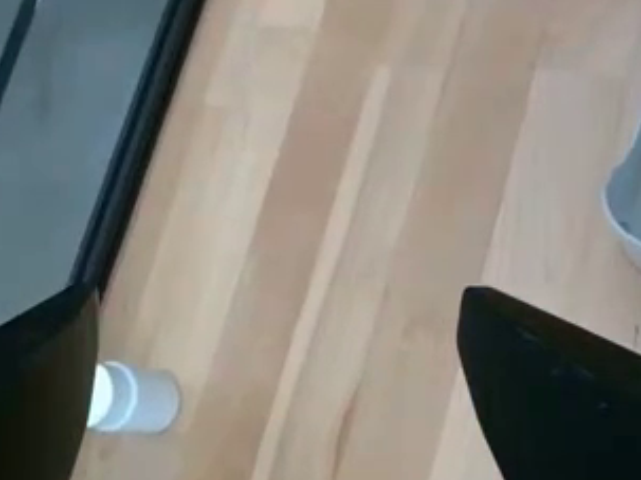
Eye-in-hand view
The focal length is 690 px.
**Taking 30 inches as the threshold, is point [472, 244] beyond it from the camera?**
No

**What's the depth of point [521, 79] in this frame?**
16.3 inches

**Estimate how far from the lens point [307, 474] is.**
15.6 inches

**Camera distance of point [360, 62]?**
17.8 inches

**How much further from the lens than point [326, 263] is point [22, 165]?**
50.1 inches

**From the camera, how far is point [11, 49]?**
72.2 inches

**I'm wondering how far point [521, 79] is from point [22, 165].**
61.8 inches

